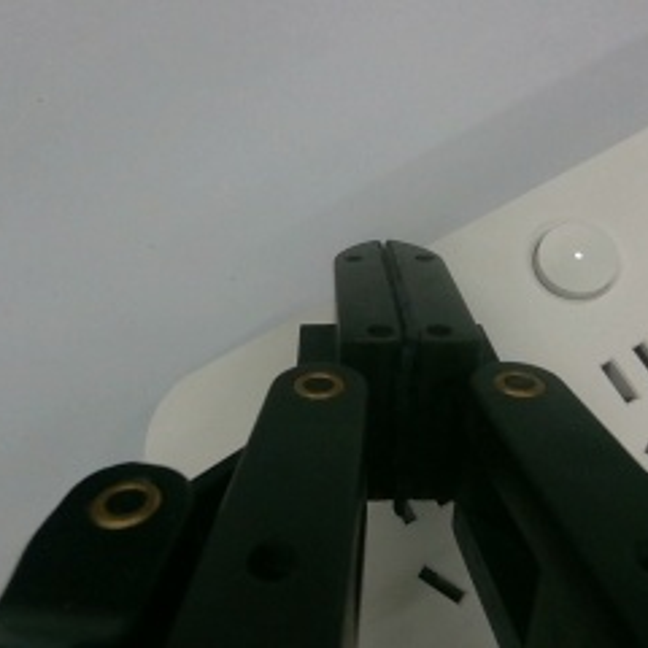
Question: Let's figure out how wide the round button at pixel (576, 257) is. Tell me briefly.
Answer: Best guess: 1.5cm.

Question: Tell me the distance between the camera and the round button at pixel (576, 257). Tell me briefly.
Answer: Depth: 10.7cm.

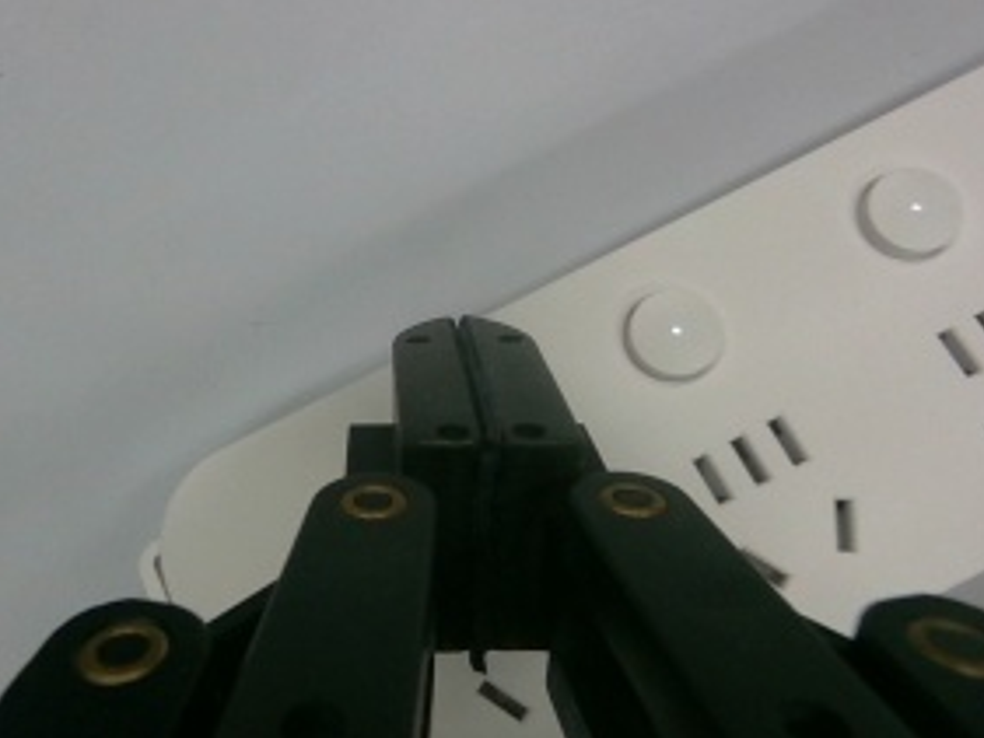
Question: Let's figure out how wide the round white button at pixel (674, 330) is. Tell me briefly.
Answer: Best guess: 1.5cm.

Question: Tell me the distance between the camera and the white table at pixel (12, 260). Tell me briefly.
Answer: Depth: 17.2cm.

